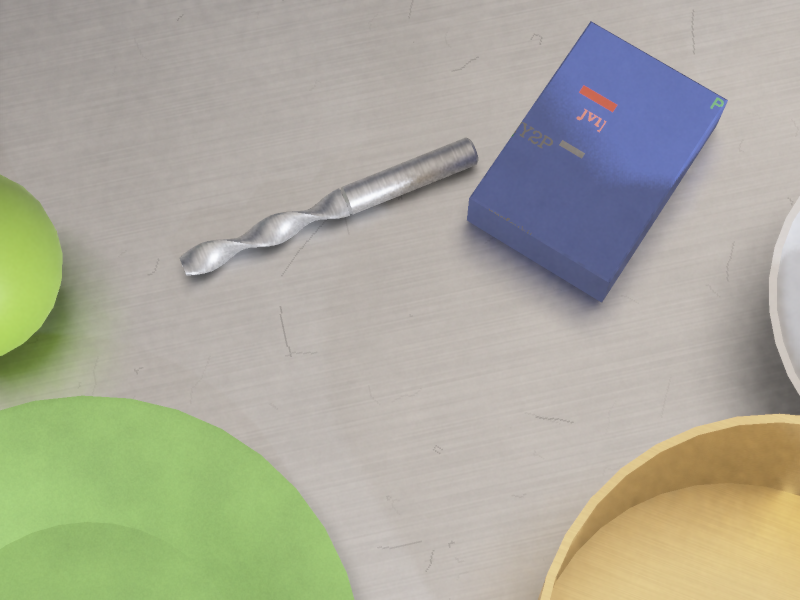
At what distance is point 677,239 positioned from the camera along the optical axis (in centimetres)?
68.9

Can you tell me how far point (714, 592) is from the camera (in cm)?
64.1

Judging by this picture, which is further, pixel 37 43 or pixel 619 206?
pixel 37 43

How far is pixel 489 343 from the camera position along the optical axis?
26.59 inches

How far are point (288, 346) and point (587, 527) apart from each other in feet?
0.491

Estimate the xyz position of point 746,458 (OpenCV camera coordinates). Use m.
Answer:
(0.128, 0.058, 0.616)

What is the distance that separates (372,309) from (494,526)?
101 mm

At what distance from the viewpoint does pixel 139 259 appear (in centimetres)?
68.7

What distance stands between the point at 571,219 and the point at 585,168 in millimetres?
23

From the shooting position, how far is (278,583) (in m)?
0.634

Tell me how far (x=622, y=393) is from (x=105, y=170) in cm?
23.3

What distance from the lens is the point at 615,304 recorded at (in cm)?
68.0

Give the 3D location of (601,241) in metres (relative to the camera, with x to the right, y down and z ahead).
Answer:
(0.080, -0.023, 0.660)

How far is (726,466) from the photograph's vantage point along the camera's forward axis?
0.626m

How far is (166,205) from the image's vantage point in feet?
2.276

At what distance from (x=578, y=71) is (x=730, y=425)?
0.182 m

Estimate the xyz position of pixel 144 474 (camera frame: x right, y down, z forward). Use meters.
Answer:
(-0.099, 0.068, 0.647)

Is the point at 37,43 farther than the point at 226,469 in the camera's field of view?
Yes

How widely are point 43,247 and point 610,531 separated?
244mm

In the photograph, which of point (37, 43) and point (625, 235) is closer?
point (625, 235)

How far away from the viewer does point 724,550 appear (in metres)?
0.646
